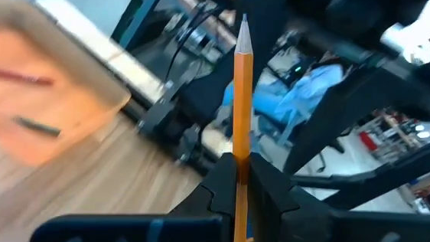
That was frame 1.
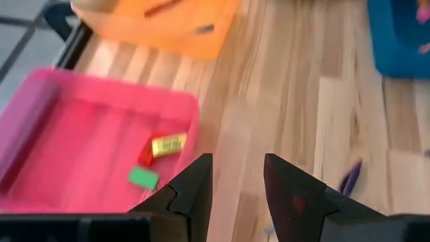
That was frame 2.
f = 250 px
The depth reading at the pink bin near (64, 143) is 0.380 metres.
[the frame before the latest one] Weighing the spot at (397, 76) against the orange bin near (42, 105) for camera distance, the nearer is the spot at (397, 76).
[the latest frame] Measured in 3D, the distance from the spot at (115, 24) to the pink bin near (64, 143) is 0.211 metres.
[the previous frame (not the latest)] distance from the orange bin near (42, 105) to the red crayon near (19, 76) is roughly 0.064 metres
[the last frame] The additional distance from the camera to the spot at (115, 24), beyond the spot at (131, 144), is 0.056 metres.
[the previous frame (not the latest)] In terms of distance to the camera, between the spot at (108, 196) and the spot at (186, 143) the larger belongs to the spot at (186, 143).
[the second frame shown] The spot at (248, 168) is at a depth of 0.334 metres.
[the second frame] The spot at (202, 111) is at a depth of 0.382 metres.
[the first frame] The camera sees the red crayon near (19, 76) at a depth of 0.425 metres.
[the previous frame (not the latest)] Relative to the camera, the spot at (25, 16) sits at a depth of 0.472 metres.
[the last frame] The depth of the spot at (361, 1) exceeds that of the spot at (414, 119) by 0.109 metres.
